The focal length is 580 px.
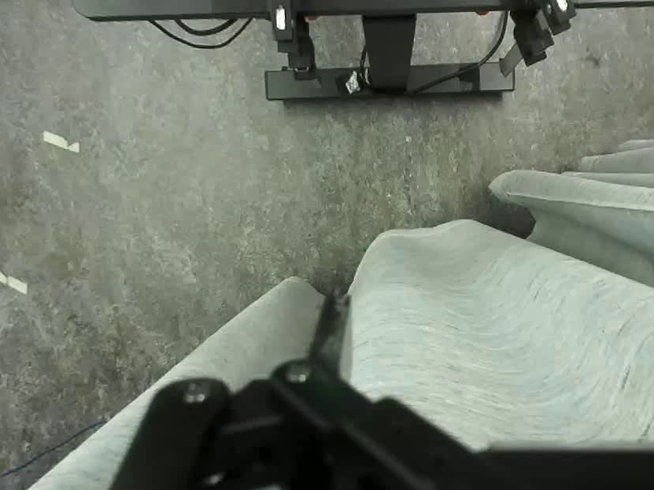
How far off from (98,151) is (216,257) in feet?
1.49

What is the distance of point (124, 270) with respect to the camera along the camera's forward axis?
1789 mm

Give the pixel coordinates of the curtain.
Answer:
(455, 373)

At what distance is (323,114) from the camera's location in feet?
5.47

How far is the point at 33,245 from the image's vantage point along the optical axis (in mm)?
1816

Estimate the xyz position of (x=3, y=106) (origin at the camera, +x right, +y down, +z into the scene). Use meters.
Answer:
(-0.921, -0.399, 1.782)

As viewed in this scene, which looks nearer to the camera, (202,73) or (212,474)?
(212,474)

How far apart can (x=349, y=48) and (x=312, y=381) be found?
1623 mm

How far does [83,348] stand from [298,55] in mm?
1512

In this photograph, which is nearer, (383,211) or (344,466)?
(344,466)

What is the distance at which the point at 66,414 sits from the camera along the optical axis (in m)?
1.86

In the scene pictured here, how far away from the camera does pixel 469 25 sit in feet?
5.20

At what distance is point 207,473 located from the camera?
102 millimetres

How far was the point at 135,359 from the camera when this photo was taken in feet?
5.95

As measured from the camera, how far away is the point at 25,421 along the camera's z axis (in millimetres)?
1876

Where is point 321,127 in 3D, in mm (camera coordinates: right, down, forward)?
(-13, -340, 1671)

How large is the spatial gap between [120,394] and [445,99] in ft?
4.28
